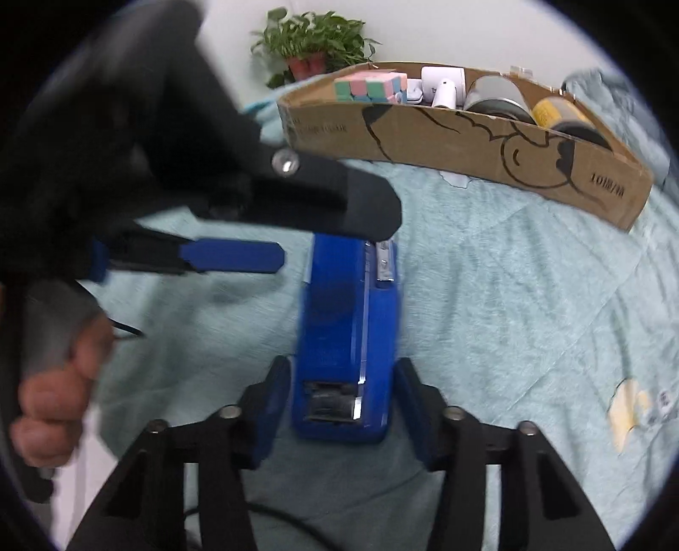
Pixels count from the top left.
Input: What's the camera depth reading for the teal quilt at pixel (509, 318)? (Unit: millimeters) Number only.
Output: 122
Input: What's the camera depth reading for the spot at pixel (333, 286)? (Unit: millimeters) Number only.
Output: 119
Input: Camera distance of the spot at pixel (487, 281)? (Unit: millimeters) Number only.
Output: 139
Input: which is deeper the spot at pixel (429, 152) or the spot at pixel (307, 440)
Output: spot at pixel (429, 152)
